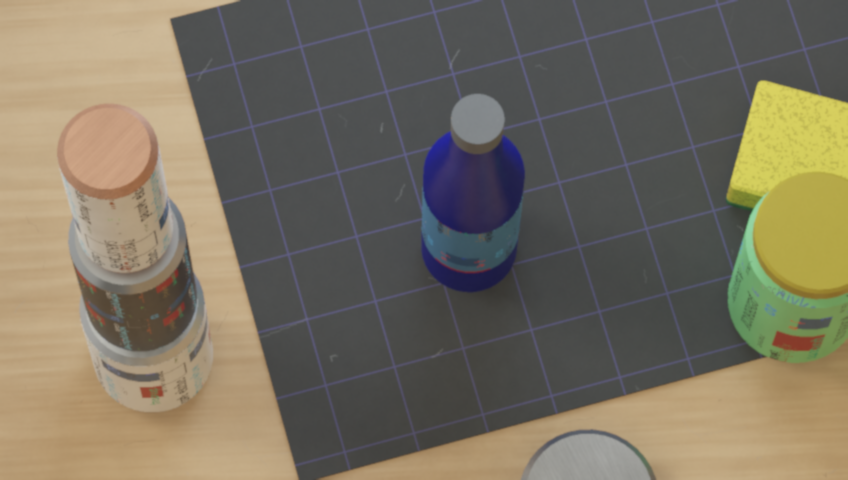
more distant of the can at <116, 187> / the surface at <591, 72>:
The surface at <591, 72>
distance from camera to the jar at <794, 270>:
2.02m
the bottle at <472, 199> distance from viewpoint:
2.02m
